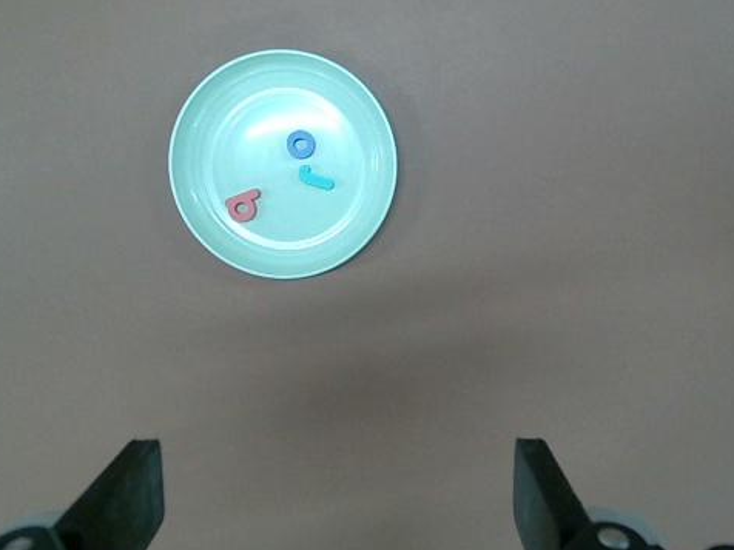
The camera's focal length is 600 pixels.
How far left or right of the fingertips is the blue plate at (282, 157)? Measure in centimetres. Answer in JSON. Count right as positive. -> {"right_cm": -7.5}
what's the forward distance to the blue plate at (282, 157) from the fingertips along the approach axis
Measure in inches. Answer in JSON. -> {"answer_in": 15.0}
